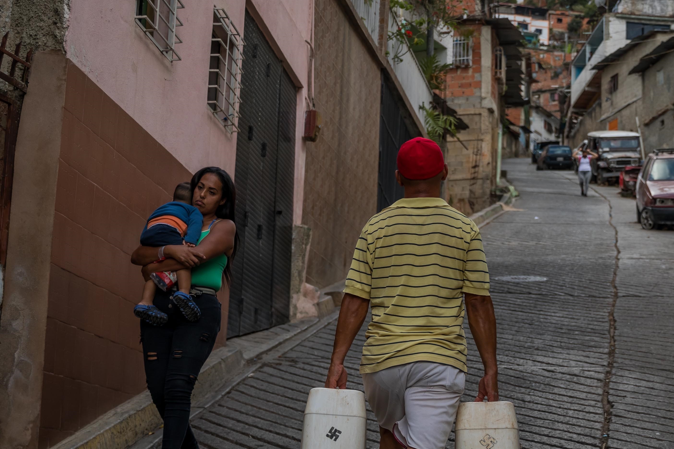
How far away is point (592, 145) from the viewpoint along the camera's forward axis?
40.6 metres

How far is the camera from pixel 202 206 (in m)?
5.01

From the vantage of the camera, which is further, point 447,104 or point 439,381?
point 447,104

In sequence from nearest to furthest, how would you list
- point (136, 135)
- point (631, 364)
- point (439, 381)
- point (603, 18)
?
1. point (439, 381)
2. point (136, 135)
3. point (631, 364)
4. point (603, 18)

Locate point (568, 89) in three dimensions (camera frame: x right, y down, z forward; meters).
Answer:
(18.40, -10.73, 74.28)

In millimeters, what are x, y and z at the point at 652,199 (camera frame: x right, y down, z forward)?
(6644, -519, 19591)

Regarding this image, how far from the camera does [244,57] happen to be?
8.82m

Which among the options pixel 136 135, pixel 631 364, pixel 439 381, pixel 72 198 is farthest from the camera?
pixel 631 364

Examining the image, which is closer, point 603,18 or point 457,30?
point 457,30

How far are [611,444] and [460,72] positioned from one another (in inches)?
1146

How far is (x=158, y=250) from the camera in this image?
481 cm

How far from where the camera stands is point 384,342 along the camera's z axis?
3622 mm

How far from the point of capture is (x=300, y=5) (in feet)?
36.7

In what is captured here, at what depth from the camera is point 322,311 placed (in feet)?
36.8

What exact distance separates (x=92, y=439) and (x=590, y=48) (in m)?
60.2

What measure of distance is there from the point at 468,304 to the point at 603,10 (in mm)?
61491

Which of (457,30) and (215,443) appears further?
(457,30)

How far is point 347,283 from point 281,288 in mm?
6543

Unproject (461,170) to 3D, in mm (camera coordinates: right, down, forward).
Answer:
(4315, -1850, 32279)

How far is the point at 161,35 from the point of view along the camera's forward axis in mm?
6686

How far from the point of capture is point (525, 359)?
8.31m

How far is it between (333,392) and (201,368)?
2113 millimetres

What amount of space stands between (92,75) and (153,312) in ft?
4.96
